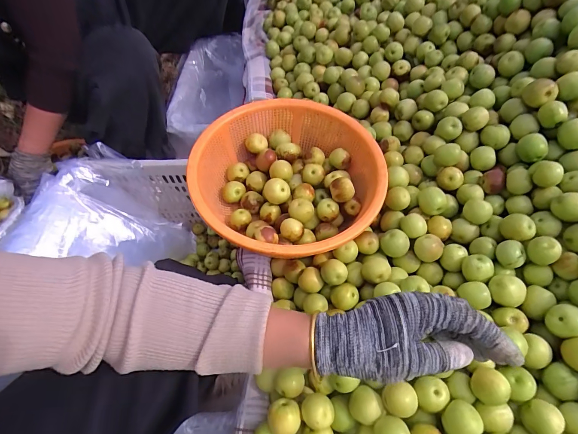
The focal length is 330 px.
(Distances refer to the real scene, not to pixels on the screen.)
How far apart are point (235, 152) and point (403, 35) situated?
1.256 feet

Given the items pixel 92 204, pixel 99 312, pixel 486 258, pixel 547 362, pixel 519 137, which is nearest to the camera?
pixel 99 312

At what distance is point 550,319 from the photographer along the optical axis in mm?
349

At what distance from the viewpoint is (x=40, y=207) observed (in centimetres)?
71.1

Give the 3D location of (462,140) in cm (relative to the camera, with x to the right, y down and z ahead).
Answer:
(24.8, -10.9, 48.0)

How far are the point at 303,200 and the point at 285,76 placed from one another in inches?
13.88

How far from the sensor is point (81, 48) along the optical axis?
0.696m

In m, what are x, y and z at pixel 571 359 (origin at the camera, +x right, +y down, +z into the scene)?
(0.280, 0.141, 0.332)

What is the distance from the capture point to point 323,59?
0.657 meters

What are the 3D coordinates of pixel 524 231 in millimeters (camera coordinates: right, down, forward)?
(278, 17, 394)

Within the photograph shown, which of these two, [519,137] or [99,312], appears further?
[519,137]

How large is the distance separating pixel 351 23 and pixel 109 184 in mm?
660

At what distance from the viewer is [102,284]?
280mm

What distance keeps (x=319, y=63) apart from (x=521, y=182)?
42.7 cm

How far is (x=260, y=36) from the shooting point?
2.658 ft

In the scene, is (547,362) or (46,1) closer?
(547,362)

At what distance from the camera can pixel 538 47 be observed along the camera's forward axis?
1.551 feet

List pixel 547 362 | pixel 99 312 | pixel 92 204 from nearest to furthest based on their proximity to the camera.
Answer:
pixel 99 312, pixel 547 362, pixel 92 204

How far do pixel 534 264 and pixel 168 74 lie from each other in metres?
1.674

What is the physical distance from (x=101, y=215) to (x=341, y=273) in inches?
23.89

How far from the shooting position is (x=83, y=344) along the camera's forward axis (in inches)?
10.50

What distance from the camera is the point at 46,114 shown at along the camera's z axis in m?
0.721
